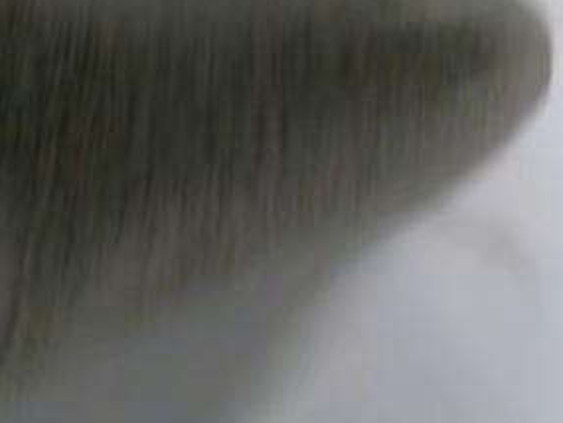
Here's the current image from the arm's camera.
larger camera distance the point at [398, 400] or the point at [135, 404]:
point at [398, 400]
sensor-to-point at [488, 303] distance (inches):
8.3
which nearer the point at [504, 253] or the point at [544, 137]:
point at [504, 253]
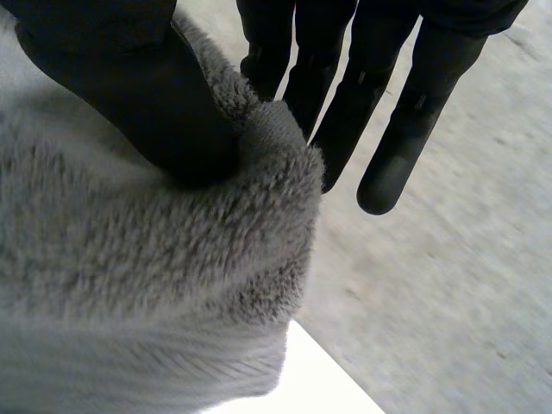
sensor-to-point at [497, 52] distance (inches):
20.1
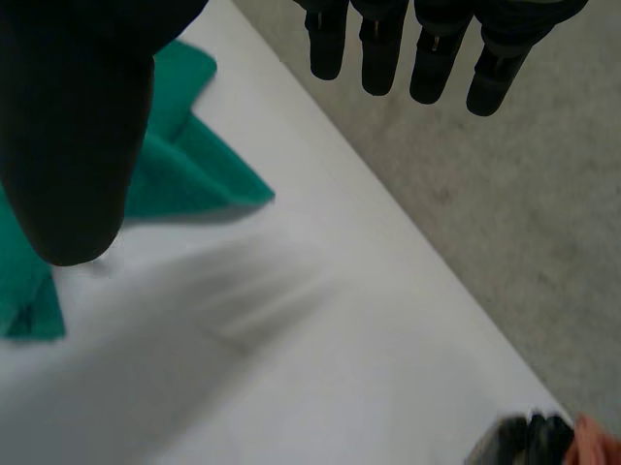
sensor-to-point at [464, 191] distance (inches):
25.3
